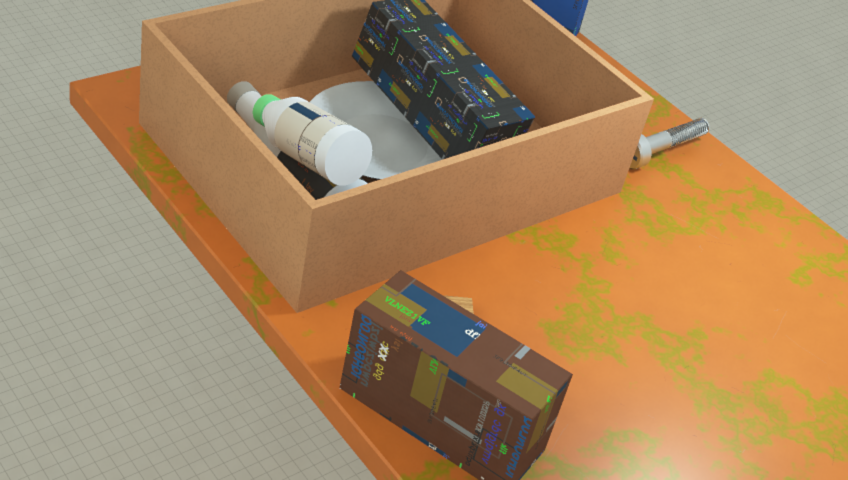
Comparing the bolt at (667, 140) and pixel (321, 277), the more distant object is the bolt at (667, 140).
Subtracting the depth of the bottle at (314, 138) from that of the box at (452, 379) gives -5.6 inches.
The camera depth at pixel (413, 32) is 49.7 inches.
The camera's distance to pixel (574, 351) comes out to 43.9 inches.
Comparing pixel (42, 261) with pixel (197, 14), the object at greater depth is pixel (42, 261).
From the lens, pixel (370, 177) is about 49.1 inches away.
